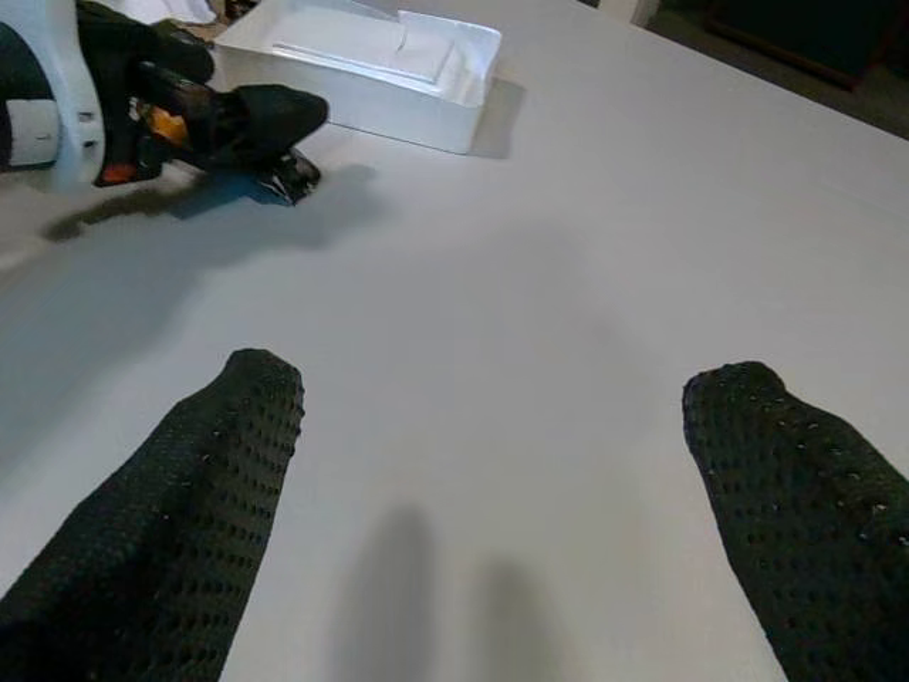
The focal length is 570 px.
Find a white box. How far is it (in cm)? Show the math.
Location: (405, 77)
Edge pixels: (227, 31), (487, 93)
Size in the image = √((487 - 227)² + (93 - 31)²) = 267 px
Actual size ≈ 15.0 cm
Distance from the camera = focal length × actual size / size in the image = 570 × 15.0 / 267 = 32.0 cm
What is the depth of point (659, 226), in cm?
31.4
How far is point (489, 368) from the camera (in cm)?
22.5
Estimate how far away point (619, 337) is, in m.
0.249
